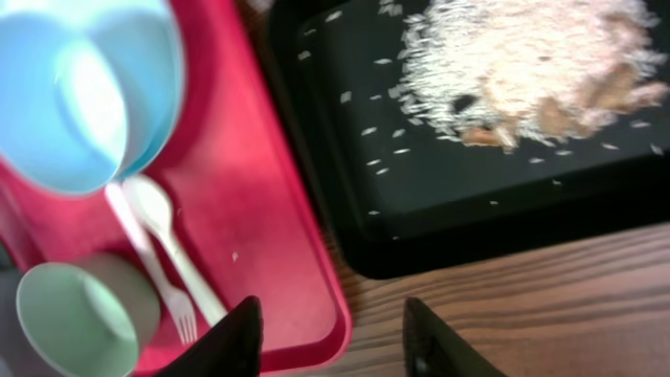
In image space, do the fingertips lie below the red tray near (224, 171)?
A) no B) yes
B) yes

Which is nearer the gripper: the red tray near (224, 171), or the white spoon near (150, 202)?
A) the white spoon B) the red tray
B) the red tray

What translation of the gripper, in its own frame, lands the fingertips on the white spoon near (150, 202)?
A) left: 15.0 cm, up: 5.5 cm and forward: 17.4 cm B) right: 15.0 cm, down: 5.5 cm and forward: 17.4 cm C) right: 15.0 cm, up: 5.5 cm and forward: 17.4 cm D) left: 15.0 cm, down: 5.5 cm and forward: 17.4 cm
D) left: 15.0 cm, down: 5.5 cm and forward: 17.4 cm

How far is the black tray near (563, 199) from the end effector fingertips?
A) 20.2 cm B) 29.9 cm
A) 20.2 cm

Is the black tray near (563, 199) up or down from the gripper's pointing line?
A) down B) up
A) down

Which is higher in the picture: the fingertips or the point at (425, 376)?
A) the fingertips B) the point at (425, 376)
A) the fingertips

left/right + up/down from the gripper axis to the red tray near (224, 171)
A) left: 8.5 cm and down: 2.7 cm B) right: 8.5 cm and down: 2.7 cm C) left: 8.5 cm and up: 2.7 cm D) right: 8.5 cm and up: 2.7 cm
A) left: 8.5 cm and down: 2.7 cm

